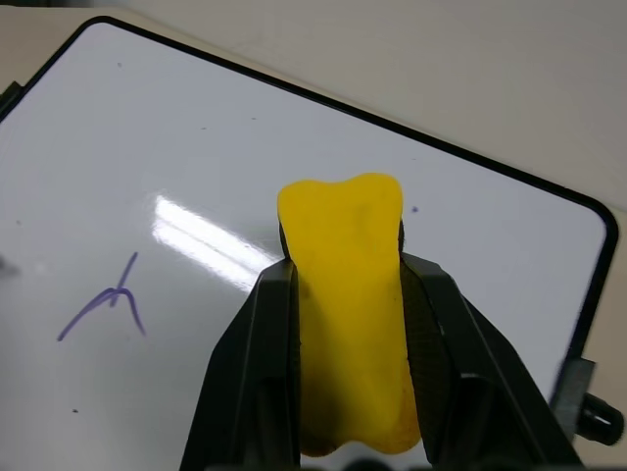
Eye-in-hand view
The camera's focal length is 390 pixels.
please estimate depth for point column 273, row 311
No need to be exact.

7 centimetres

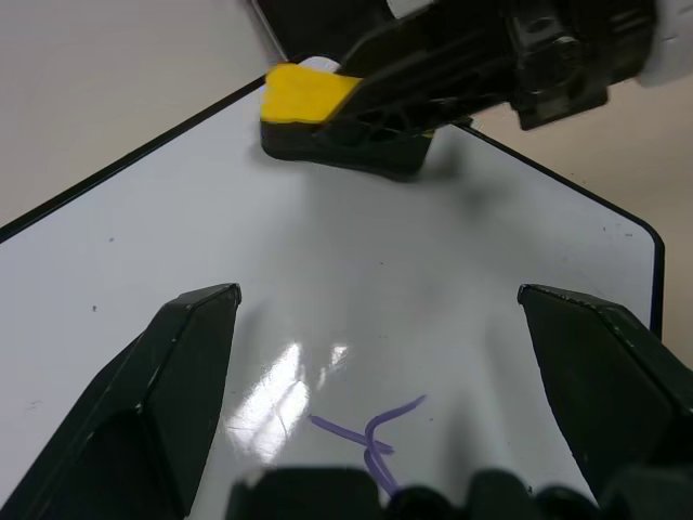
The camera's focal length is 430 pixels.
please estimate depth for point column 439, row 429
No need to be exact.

12 centimetres

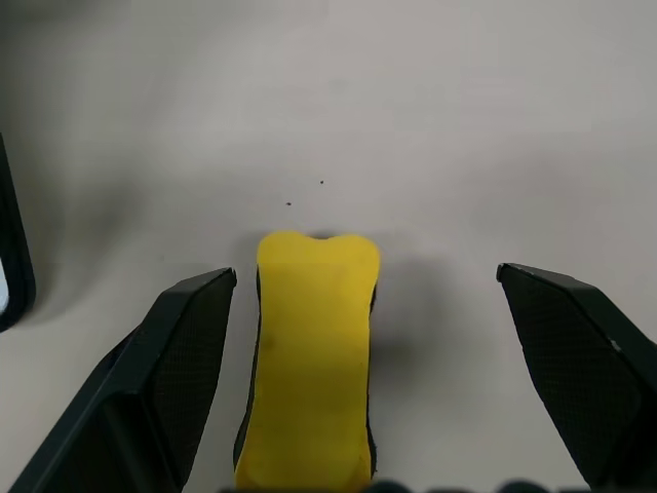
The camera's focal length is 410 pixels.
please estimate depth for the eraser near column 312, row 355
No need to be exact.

10 centimetres

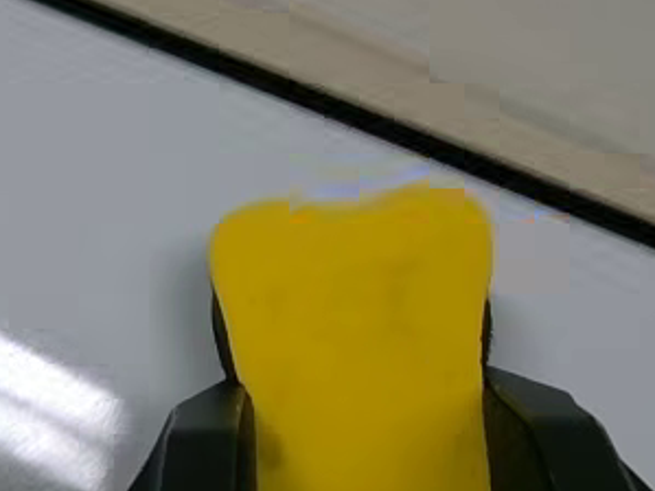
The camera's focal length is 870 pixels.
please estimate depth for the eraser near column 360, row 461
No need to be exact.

9 centimetres

